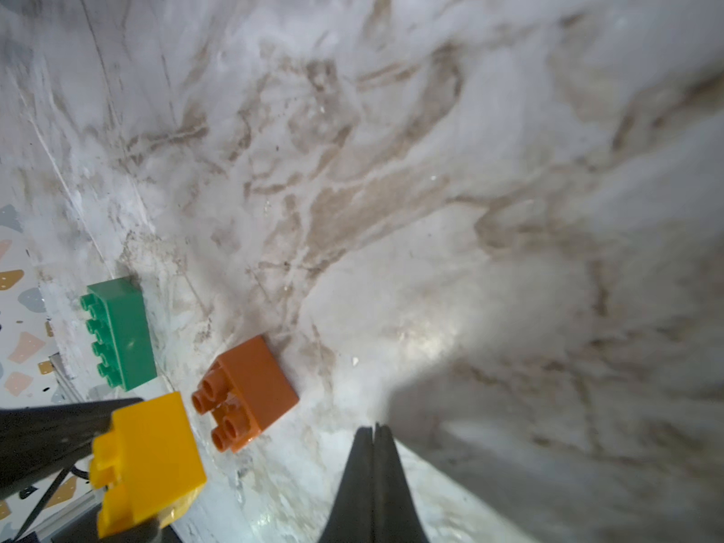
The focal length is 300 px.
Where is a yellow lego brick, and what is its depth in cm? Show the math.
Position in the image: (147, 466)
Endpoints: (123, 408), (155, 516)
Size in the image = sqrt((155 - 123)^2 + (516 - 408)^2) = 113 px
Real size: about 3.3 cm
Depth = focal length * real size / size in the image = 300 * 3.3 / 113 = 8.8 cm
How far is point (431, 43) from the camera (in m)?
0.066
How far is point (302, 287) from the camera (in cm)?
10.8
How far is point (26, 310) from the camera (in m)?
0.452
